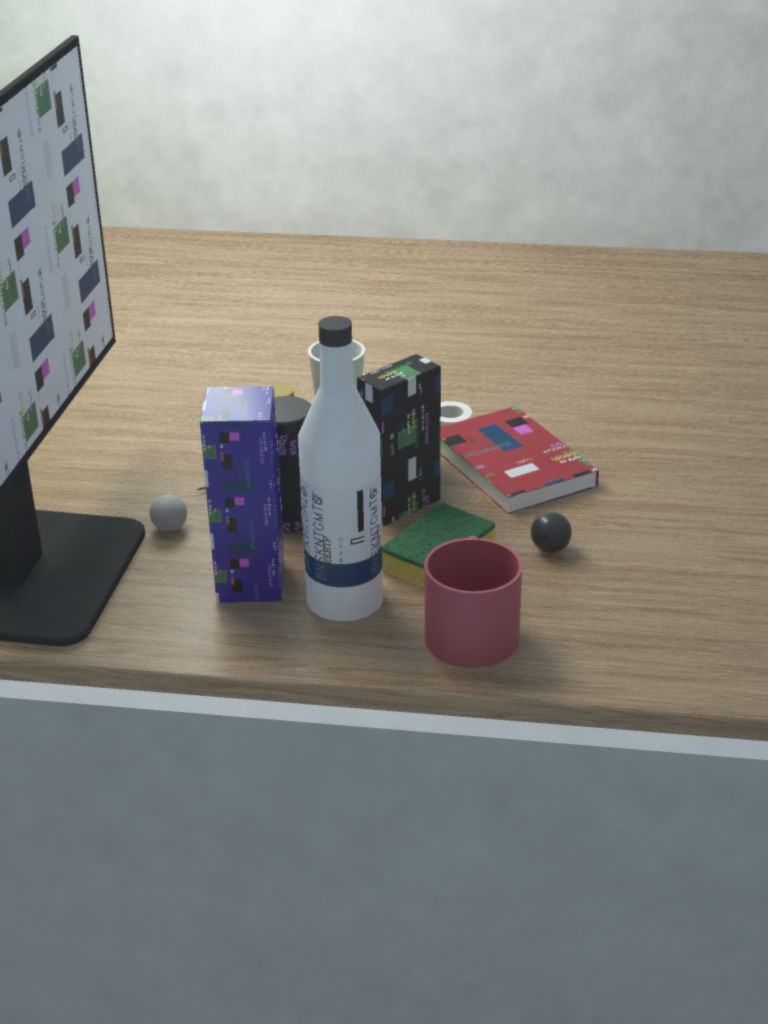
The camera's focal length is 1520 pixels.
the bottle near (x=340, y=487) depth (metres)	1.40
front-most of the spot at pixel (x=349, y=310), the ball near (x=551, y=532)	ball near (x=551, y=532)
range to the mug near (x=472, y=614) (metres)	1.39
